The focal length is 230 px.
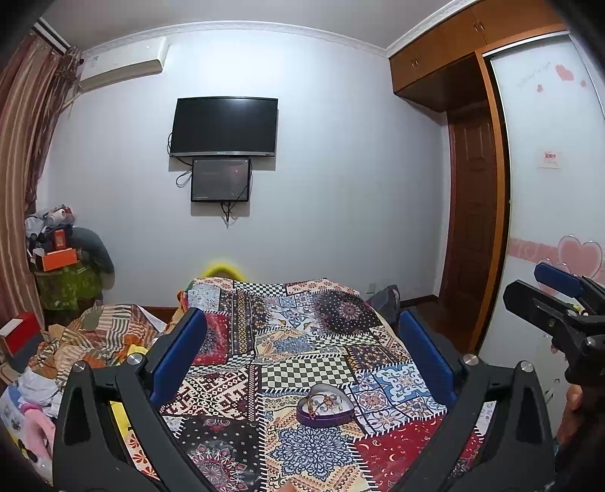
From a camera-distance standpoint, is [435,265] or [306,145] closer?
[306,145]

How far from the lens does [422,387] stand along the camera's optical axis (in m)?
0.393

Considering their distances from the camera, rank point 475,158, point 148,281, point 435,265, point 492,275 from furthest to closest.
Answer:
1. point 435,265
2. point 475,158
3. point 148,281
4. point 492,275

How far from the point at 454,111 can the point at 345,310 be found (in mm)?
2261

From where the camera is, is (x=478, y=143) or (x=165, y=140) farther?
(x=478, y=143)

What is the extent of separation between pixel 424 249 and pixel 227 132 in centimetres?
198.8

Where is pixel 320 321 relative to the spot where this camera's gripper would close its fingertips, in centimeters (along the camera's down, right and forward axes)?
(26.0, 6.5, 72.4)

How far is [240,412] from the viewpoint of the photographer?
0.339 m

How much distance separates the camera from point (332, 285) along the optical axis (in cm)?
104.5

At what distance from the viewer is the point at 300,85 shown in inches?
58.95

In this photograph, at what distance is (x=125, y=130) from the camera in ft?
3.912

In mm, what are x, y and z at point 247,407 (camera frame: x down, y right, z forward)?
(314, -109, 357)

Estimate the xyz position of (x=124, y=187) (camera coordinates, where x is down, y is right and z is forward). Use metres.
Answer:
(-0.410, -1.297, 1.276)

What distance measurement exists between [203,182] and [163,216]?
0.387 metres

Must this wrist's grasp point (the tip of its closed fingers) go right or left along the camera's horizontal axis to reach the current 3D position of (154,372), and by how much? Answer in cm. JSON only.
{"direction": "left", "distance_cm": 5.0}

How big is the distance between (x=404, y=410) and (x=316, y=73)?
205.7 centimetres

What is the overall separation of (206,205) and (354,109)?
1.369 m

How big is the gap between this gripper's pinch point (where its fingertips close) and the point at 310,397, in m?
0.343

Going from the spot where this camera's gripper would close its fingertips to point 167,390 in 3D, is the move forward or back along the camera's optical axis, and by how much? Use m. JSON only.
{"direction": "back", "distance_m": 0.070}

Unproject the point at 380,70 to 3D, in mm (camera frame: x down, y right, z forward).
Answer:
(-1614, 712, 1635)

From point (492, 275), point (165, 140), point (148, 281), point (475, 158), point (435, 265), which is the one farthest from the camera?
point (435, 265)

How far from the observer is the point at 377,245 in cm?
190.0

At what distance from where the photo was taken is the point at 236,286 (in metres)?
0.968

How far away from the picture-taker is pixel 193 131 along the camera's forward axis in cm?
130.0

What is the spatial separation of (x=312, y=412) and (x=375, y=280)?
1.749 m

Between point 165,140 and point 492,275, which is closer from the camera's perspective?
point 492,275

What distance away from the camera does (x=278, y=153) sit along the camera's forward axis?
5.101ft
